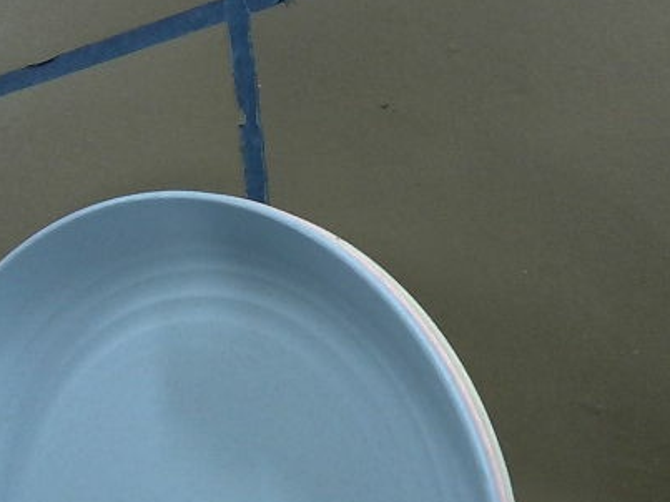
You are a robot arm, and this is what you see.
[request] Distance of pixel x=517, y=100 from the lens? Use centimetres. Just the number.
[reply] 25.5
[request] Is pixel x=4, y=346 at a shallower depth than pixel x=325, y=364?
[reply] No
[request] Pixel x=625, y=381 or pixel x=15, y=140, farther from camera?
[reply] pixel x=15, y=140
[request] Depth to pixel x=489, y=34, please. Use centimetres. Just the number.
[reply] 26.2
[request] Tell me the distance from the viewpoint to pixel x=236, y=150. Use centimetres. Just the number.
[reply] 29.7
[request] Pixel x=4, y=346 to pixel x=517, y=100, how far? Use centimetres. Just the number.
[reply] 20.6
